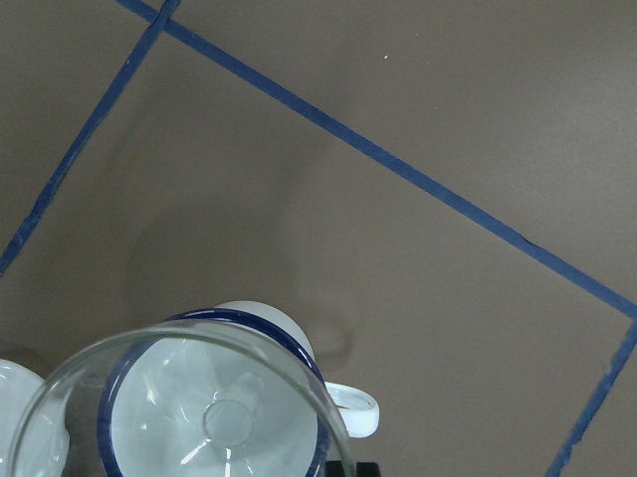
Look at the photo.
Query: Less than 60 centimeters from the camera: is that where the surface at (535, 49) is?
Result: yes
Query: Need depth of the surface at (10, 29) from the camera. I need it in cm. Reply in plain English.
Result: The distance between the lens and the surface at (10, 29) is 32.2 centimeters.
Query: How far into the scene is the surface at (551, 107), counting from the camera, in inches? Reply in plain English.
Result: In camera coordinates, the surface at (551, 107) has a depth of 12.9 inches.
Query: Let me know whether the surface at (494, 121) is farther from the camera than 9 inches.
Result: yes
